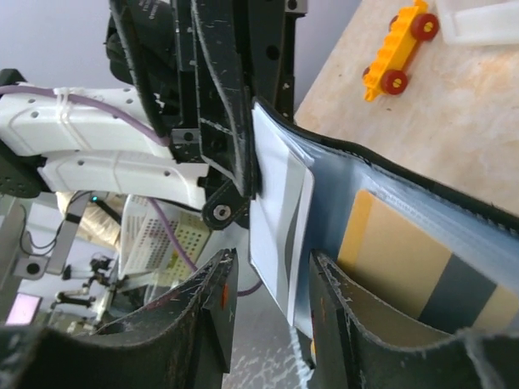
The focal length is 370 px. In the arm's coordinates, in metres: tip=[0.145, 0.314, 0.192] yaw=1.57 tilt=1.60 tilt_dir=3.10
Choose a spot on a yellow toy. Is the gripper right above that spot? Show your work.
Yellow toy: at (414, 25)
Going straight down, the gripper lands at: (289, 263)
Gap right in the image ~ 0.052 m
Gap up in the image ~ 0.326 m
Image right, in the arm's axes = (cos(yaw), sin(yaw)) = (cos(1.57), sin(1.57)) = (0.001, 1.000)
Image up, in the arm's axes = (-sin(yaw), cos(yaw)) = (-1.000, 0.001)
Move = gap right * image right + gap up * image up = 0.052 * (0.001, 1.000) + 0.326 * (-1.000, 0.001) = (-0.326, 0.052) m
Target = tip + move = (0.145, 0.314) + (-0.326, 0.052) = (-0.181, 0.366) m
Distance to move = sqrt((-0.326)**2 + 0.052**2) = 0.330 m
Lined up (within 0.02 m)? 0.330 >= 0.02, so no
